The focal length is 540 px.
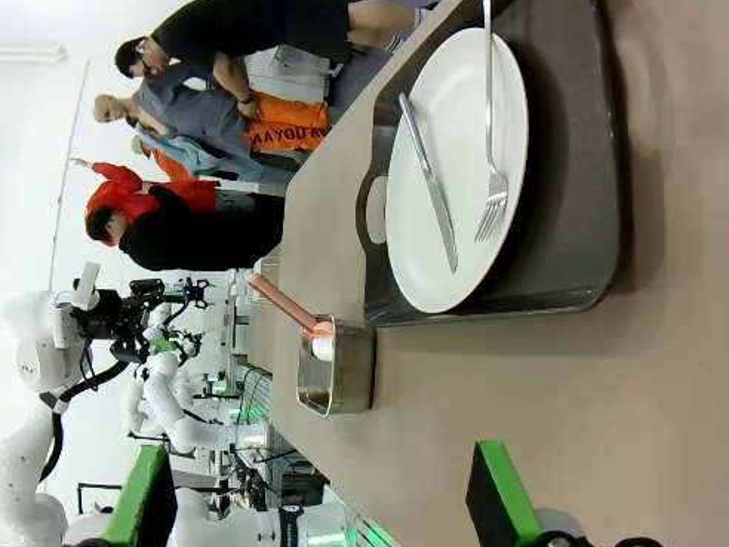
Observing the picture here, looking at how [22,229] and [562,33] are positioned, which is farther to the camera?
[22,229]

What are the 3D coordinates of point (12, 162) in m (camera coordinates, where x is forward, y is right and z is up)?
(3.840, -2.967, 1.003)

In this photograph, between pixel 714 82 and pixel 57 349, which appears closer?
pixel 714 82

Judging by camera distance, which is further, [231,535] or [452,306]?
[231,535]

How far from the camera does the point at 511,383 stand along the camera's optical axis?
0.388 meters

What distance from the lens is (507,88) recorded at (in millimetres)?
390

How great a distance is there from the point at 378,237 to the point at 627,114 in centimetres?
38.8

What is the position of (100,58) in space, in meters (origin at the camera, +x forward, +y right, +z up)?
(4.171, -2.329, 1.972)

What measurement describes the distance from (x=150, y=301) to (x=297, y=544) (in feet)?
1.934

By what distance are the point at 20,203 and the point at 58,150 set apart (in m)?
0.563

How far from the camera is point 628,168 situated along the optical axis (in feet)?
0.973

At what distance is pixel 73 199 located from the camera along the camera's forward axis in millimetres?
4045

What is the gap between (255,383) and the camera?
8.563 feet

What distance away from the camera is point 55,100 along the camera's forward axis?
13.153 ft

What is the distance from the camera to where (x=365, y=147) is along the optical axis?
766mm

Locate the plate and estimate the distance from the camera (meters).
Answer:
[457,171], 0.476 meters

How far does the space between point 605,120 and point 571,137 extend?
39 millimetres

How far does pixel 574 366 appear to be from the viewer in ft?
1.070
